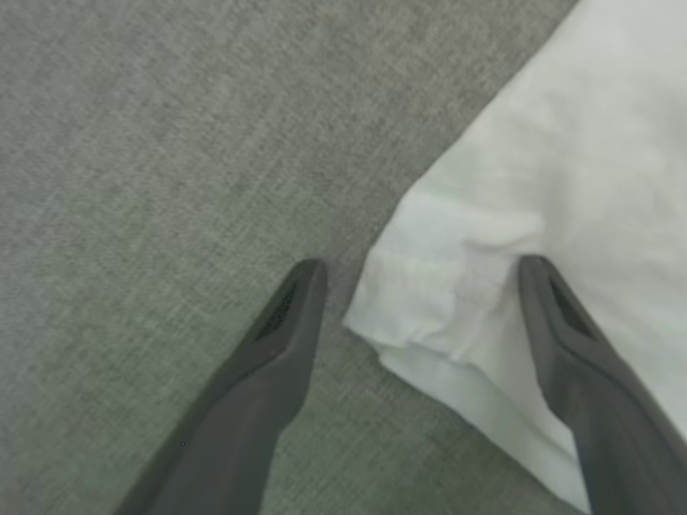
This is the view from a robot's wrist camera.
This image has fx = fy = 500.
1. Tell me the distance between the camera and pixel column 368, row 306. (Unit: cm)
around 11.2 cm
2. farther from camera: pixel column 652, row 421 than pixel column 566, row 141? True or false?
false
3. Pixel column 646, row 346 from pixel column 368, row 306, distance? (Unit: cm)
around 6.1 cm
4. How much distance separates the camera from pixel column 448, row 164? (Unit: cm)
around 10.7 cm
5. Estimate depth: pixel column 628, row 36. (Unit: cm)
around 9.7 cm
6. Depth reading at pixel column 248, row 356? (Unit: cm)
around 8.0 cm
7. Distance from camera to pixel column 646, row 346: does it exceed 14 cm? True or false?
false
